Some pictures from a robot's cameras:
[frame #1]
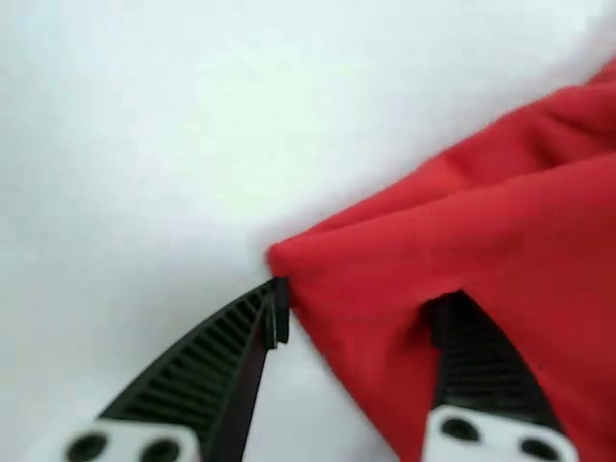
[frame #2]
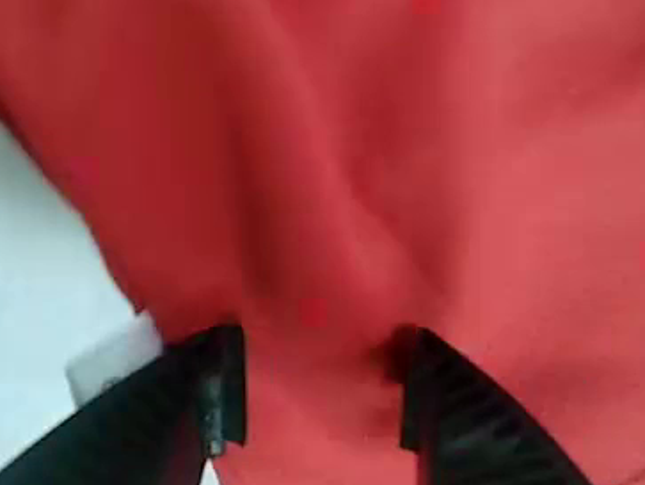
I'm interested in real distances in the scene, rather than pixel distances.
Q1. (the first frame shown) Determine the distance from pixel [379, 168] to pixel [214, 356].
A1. I get 0.067 metres.

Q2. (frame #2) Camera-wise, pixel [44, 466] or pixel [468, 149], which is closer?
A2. Pretty sure it's pixel [44, 466].

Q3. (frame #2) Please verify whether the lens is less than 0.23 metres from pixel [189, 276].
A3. Yes

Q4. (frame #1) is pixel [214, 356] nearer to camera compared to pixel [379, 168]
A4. Yes

